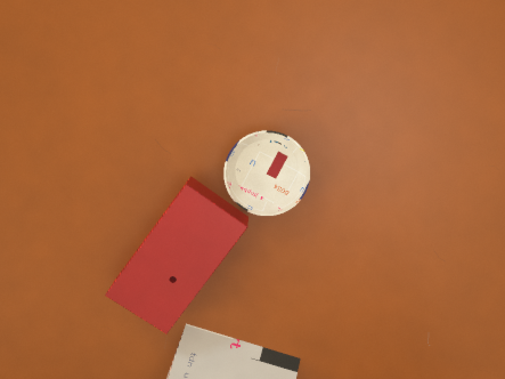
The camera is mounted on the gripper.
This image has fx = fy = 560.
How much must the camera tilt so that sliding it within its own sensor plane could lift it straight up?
78 degrees
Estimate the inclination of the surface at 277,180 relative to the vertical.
90 degrees
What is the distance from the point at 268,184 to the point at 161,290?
3.9 in
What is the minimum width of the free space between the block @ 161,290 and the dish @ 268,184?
0.2 in
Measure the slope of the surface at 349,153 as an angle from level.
0 degrees
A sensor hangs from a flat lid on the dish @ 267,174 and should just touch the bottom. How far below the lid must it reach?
0.4 in
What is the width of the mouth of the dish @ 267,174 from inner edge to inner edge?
2.1 in
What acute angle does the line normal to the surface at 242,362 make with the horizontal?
51 degrees
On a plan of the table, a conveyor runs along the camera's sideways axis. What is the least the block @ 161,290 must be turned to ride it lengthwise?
54 degrees
